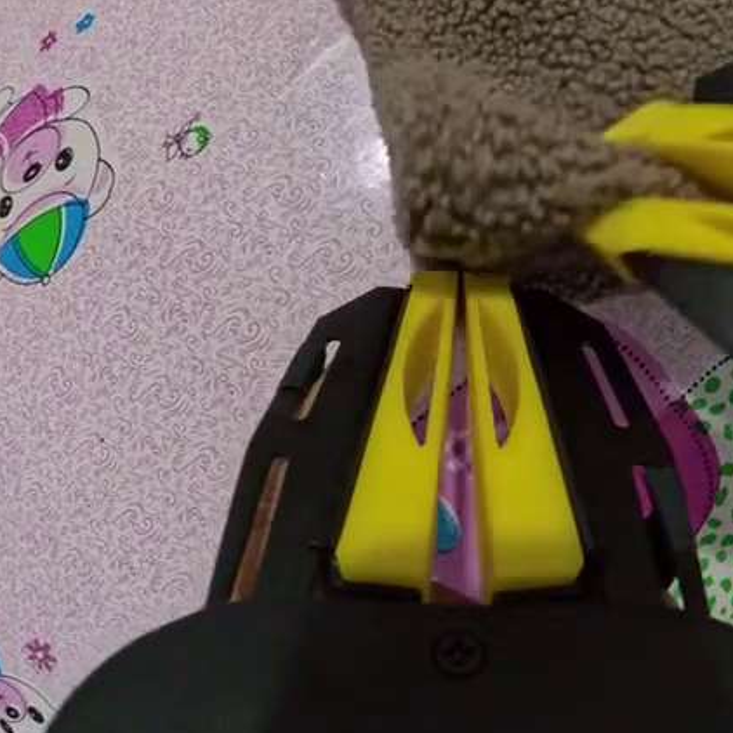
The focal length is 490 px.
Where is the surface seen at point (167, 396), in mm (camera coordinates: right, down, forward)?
(-86, 15, 205)

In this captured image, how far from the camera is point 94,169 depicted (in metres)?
0.211

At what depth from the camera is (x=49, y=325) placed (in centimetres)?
21.5

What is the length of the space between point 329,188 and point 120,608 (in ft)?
0.716

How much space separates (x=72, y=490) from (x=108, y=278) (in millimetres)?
101

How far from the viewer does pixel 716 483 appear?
173 millimetres

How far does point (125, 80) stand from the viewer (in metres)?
0.210

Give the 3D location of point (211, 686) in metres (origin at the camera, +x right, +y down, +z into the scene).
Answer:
(-0.020, 0.039, 0.052)

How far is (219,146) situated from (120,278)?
0.075 m

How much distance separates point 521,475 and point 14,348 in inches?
9.84

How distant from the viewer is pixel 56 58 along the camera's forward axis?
21.8 centimetres

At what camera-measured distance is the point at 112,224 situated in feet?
0.687

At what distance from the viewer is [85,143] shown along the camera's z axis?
0.212m

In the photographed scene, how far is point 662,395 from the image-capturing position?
17.7 cm

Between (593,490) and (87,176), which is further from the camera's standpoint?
(87,176)

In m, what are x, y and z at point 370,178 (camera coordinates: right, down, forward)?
(0.000, -0.078, 0.193)

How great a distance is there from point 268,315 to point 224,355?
0.025 m

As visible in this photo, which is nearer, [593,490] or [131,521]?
[593,490]

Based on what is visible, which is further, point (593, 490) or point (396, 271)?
point (396, 271)

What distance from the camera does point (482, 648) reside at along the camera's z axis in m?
0.053

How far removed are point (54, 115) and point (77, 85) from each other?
20mm
